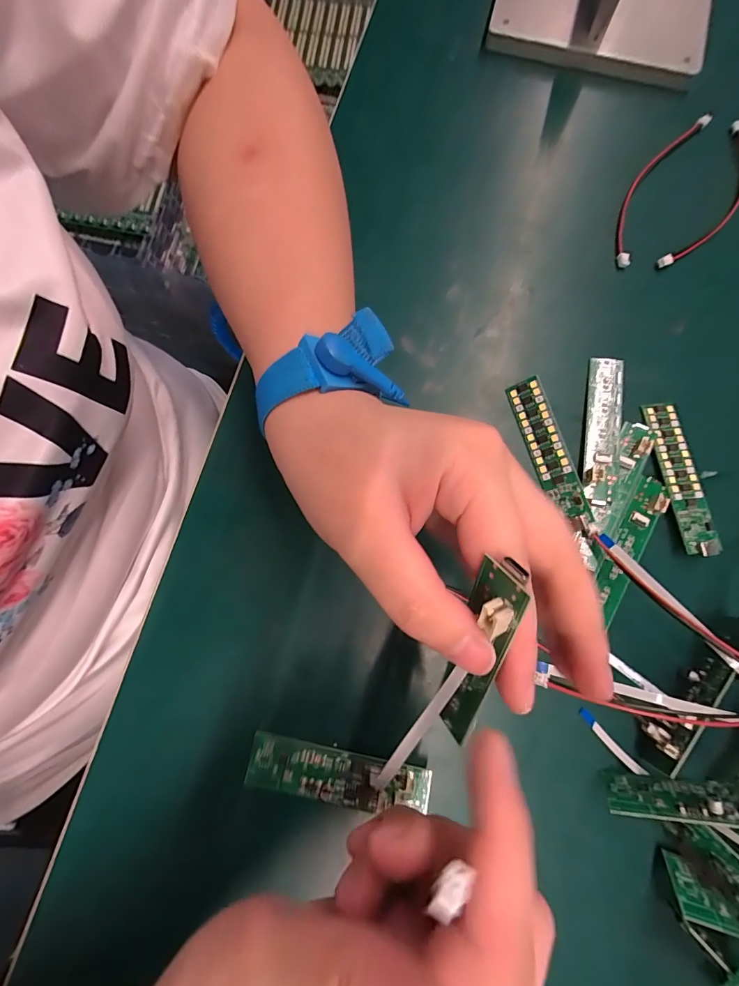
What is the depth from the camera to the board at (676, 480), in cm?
20.9
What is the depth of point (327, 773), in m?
0.177
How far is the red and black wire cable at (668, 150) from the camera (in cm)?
24.8
